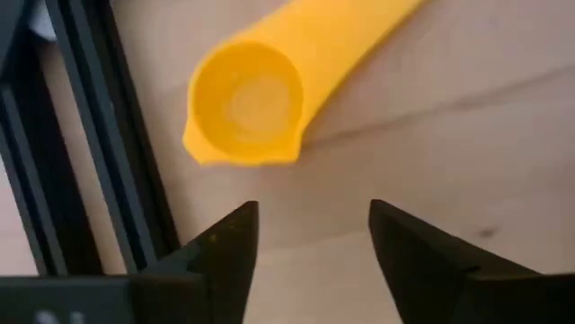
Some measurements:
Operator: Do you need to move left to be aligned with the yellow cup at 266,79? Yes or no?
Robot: Yes.
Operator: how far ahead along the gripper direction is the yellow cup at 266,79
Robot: 50 mm.
